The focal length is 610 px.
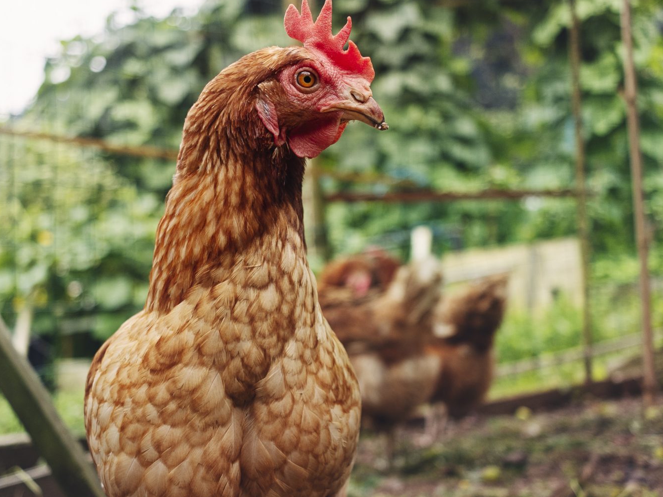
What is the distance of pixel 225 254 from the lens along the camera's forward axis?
5.21ft

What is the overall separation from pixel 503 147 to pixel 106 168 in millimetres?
6227

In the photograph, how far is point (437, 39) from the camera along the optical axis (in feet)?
30.3

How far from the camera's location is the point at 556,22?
23.1 ft

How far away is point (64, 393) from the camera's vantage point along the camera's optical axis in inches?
221

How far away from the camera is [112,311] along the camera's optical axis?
6831 mm

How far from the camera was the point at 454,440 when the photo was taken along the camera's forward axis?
4787mm

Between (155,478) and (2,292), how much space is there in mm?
5562

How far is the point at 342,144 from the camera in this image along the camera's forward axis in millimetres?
9185

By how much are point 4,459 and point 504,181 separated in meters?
7.44

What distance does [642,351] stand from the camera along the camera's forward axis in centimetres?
506

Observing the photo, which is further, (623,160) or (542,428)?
(623,160)

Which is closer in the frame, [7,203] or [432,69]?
[7,203]

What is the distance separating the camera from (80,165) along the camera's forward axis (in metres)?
6.05

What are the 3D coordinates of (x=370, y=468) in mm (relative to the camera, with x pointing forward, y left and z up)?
(4379, -284, -1598)

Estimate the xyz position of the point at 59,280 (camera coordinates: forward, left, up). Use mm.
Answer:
(6534, 2948, -344)

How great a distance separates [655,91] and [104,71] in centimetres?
665

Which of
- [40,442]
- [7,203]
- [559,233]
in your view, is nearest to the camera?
[40,442]

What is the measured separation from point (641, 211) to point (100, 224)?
5105mm

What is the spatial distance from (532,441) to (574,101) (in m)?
2.68

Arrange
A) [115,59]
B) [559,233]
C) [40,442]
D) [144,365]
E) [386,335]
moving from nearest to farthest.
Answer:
[144,365] < [40,442] < [386,335] < [115,59] < [559,233]

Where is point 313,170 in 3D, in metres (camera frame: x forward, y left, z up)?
(4.75, 0.15, 0.61)
